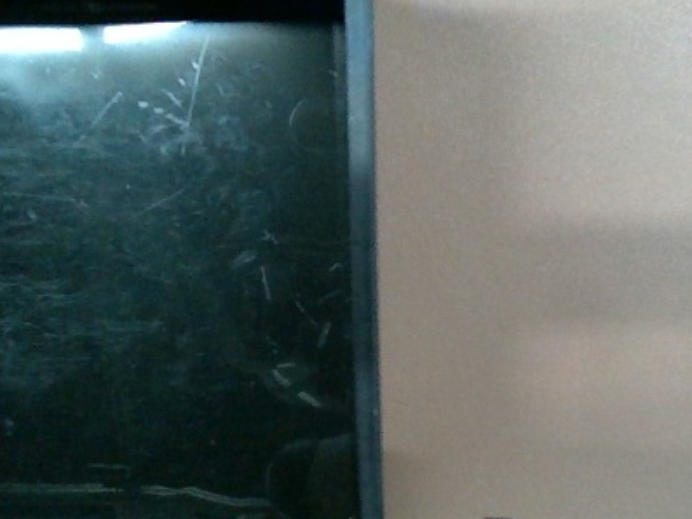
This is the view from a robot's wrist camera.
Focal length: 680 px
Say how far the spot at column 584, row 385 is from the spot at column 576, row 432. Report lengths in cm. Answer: 1.6 centimetres.
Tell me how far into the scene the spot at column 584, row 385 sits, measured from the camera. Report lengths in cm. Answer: 20.0 centimetres.
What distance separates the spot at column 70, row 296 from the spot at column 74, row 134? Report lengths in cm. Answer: 4.8 centimetres.
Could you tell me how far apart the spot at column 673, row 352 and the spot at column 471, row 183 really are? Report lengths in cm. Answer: 8.2 centimetres.
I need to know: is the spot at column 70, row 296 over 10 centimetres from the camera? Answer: Yes.
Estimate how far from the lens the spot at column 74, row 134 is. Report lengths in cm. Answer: 20.3 centimetres.
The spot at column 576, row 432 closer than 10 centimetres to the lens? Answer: No.
